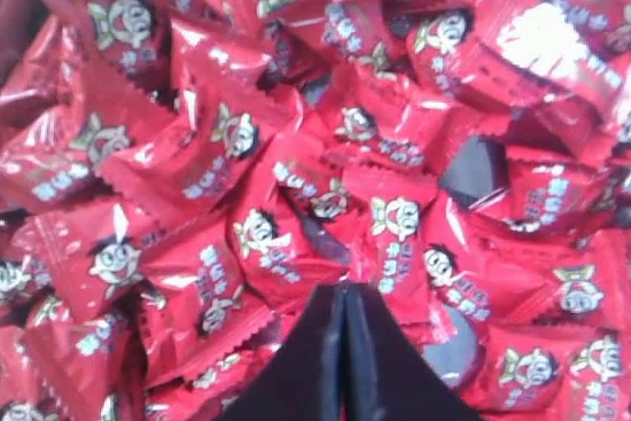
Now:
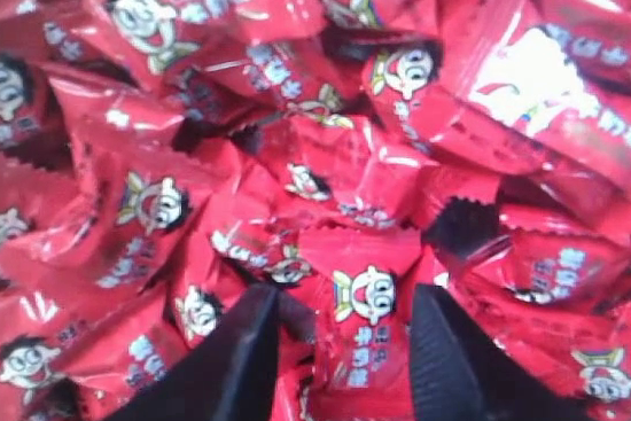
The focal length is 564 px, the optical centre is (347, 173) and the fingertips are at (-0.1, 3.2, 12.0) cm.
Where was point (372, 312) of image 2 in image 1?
[400, 230]
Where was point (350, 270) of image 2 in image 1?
[384, 197]
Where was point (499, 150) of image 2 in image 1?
[513, 89]
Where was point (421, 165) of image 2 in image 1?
[449, 107]
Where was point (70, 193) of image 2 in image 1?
[166, 120]
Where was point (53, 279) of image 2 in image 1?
[147, 187]
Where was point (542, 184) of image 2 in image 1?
[542, 116]
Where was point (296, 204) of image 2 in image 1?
[343, 145]
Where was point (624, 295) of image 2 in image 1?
[594, 230]
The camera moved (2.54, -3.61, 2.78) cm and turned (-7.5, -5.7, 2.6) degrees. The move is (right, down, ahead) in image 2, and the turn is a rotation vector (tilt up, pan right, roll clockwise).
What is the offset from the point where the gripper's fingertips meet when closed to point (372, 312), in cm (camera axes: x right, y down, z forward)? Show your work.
Same point in image 1: (400, 230)
Lens distortion: small
With the camera's turn undone = (400, 230) rotated by (7.5, 5.7, -2.6) degrees = (458, 152)
Shift in y = 152 − 312 = -160 px
Pixels from centre = 152 − 173 = -21 px
Depth = (focal length × move down − pixels from centre × move ahead) / shift = (564 × (-3.61) − (-21) × 2.78) / (-160) = (-2036.04 − (-58.38)) / (-160) = -1977.66 / (-160) = 12.4 cm
Right of the camera = (x − centre x) × depth / focal length = (372 − 347) × 12.4 / 564 = 0.5 cm
Down from the camera = (y − centre y) × depth / focal length = (312 − 173) × 12.4 / 564 = 3.1 cm
From the fingertips = (right, down, depth) − fingertips = (0.5, 3.1, 12.4) − (-0.1, 3.2, 12.0) = (0.6, -0.1, 0.4) cm
Between the fingers? yes
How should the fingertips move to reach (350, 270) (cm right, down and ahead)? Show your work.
Same point in image 1: (384, 197)
Lens distortion: small
With the camera's turn undone = (384, 197) rotated by (7.5, 5.7, -2.6) degrees = (441, 120)
Shift in y = 120 − 270 = -150 px
Pixels from centre = 120 − 173 = -53 px
Depth = (focal length × move down − pixels from centre × move ahead) / shift = (564 × (-3.61) − (-53) × 2.78) / (-150) = (-2036.04 − (-147.34)) / (-150) = -1888.7 / (-150) = 12.6 cm
Right of the camera = (x − centre x) × depth / focal length = (350 − 347) × 12.6 / 564 = 0.1 cm
Down from the camera = (y − centre y) × depth / focal length = (270 − 173) × 12.6 / 564 = 2.2 cm
From the fingertips = (right, down, depth) − fingertips = (0.1, 2.2, 12.6) − (-0.1, 3.2, 12.0) = (0.2, -1.0, 0.6) cm
Between the fingers? maybe
